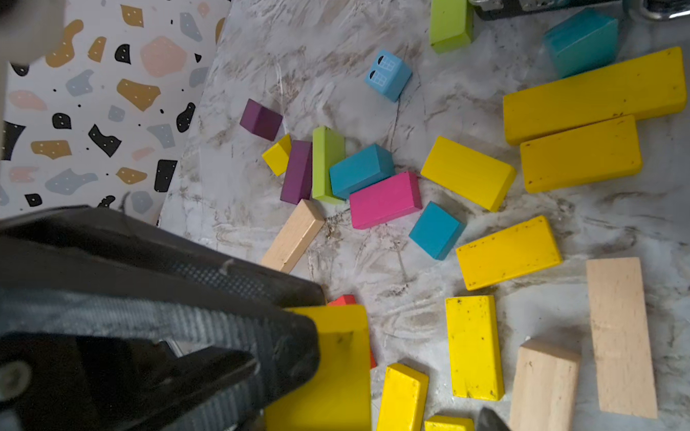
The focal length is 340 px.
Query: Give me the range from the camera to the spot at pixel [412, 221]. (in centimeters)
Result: 27.1
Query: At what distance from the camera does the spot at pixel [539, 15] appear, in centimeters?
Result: 23.2
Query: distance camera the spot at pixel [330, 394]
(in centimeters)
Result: 9.3
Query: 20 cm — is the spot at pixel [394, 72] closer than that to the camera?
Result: no
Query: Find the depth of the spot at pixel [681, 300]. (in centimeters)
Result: 16.2
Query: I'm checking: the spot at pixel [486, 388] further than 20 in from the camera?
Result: no
